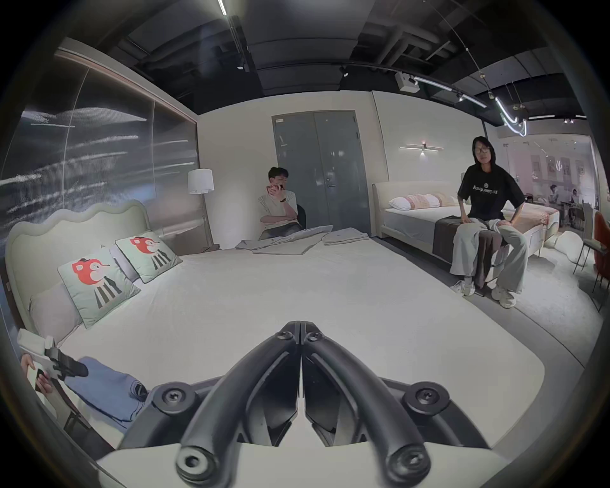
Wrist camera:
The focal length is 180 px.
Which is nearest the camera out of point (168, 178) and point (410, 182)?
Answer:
point (168, 178)
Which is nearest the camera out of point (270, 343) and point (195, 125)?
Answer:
point (270, 343)
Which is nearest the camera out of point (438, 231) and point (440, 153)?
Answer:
point (438, 231)
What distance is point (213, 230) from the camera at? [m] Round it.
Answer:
2.9
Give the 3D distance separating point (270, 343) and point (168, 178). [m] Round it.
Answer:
2.6
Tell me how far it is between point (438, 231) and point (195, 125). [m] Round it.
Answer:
4.0
